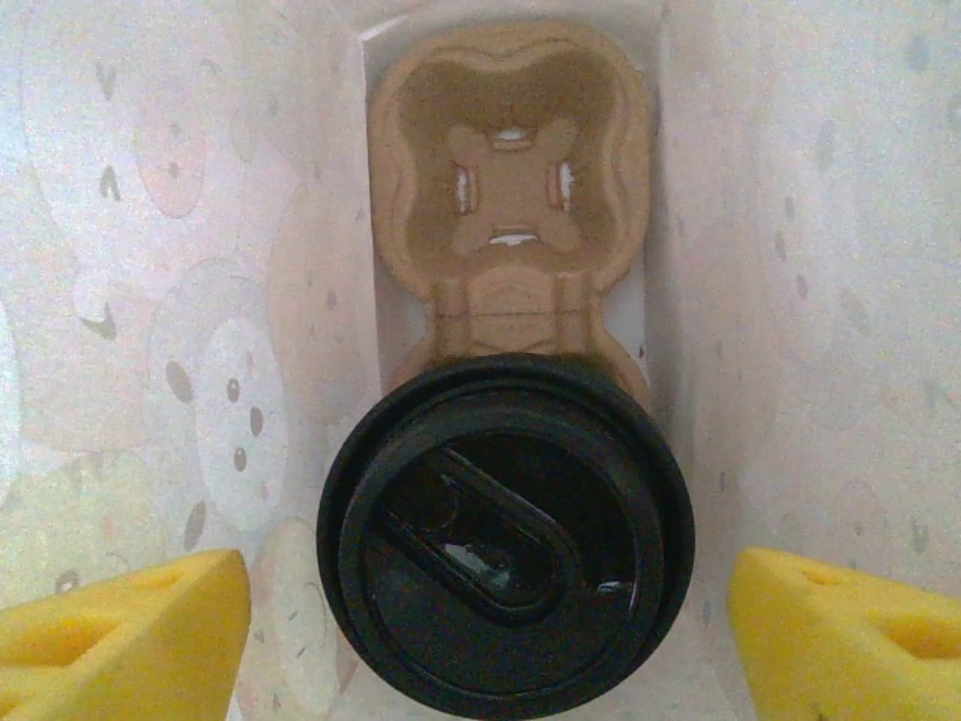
Give the distance from the end effector fingertips to the carrier at (511, 181). Give it in centimeters.
Answer:
20.5 centimeters
